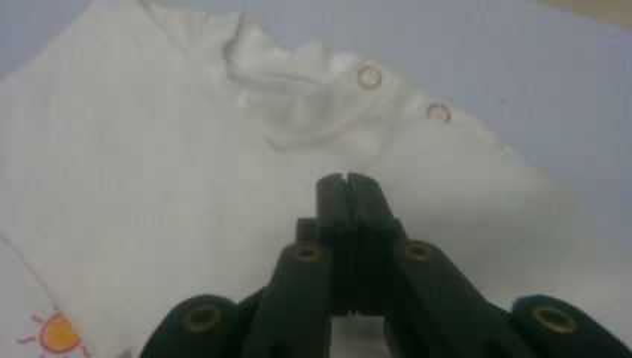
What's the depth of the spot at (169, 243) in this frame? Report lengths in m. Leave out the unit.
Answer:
0.136
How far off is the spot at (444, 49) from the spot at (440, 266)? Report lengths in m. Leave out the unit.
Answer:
0.173
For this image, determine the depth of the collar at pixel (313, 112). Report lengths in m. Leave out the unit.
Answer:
0.157
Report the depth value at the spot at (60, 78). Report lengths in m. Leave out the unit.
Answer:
0.166
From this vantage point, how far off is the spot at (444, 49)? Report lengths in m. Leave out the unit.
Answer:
0.199
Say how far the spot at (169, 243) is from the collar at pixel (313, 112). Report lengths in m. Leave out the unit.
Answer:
0.087
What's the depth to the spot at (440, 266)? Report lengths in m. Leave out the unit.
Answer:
0.067
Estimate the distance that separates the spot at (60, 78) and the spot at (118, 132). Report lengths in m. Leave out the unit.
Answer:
0.047
